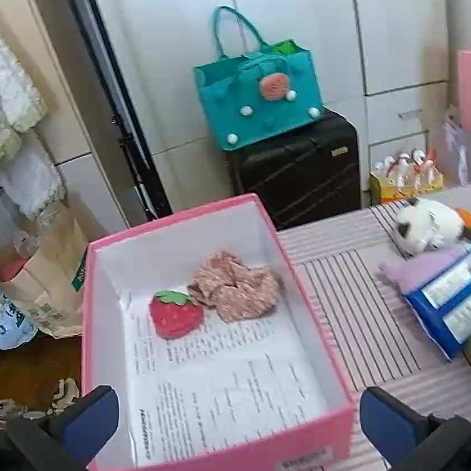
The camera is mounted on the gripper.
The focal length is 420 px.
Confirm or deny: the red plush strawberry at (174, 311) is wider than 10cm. no
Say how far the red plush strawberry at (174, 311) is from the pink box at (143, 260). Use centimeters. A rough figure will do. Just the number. 8
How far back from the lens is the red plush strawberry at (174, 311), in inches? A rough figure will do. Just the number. 19
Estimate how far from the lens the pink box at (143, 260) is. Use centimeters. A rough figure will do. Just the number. 51
